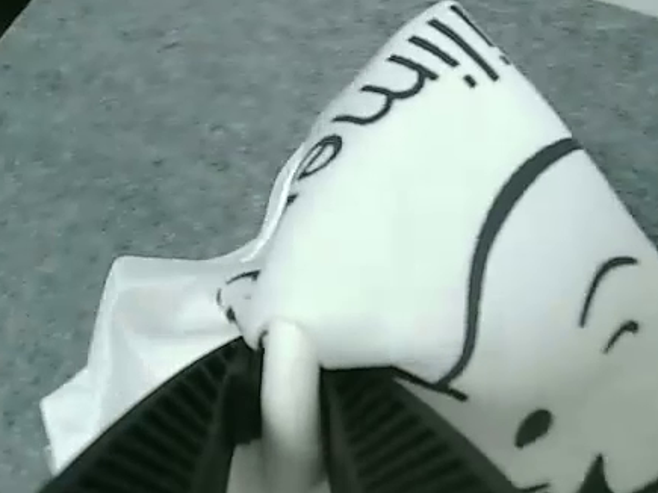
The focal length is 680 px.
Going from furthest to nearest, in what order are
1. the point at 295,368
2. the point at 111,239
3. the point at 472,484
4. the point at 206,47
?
the point at 206,47 → the point at 111,239 → the point at 295,368 → the point at 472,484

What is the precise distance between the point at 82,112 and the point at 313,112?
0.416 feet

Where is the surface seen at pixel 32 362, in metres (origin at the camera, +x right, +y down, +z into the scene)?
(-0.138, 0.054, 0.316)

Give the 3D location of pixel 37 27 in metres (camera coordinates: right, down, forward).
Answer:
(-0.170, -0.127, 0.395)

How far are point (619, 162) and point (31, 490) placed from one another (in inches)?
12.07

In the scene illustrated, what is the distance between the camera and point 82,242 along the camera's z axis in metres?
0.338

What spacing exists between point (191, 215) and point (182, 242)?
15 mm

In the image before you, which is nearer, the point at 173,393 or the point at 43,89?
the point at 173,393

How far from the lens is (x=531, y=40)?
362 mm

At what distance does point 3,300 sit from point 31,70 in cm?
13.7

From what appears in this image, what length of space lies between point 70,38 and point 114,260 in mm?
146

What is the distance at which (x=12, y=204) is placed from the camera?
350mm

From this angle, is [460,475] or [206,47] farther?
[206,47]

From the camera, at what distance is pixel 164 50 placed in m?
0.381

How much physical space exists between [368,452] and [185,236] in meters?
0.249

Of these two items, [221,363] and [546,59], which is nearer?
[221,363]

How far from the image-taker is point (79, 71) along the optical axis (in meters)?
0.380

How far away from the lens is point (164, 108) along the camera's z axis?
1.198 ft

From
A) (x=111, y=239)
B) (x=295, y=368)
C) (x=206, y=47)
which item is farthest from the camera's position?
(x=206, y=47)

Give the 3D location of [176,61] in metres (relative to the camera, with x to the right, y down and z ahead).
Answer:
(-0.085, -0.103, 0.377)

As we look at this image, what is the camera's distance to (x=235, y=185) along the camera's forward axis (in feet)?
1.127

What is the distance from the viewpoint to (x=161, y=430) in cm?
10.2

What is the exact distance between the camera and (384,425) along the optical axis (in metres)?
0.105
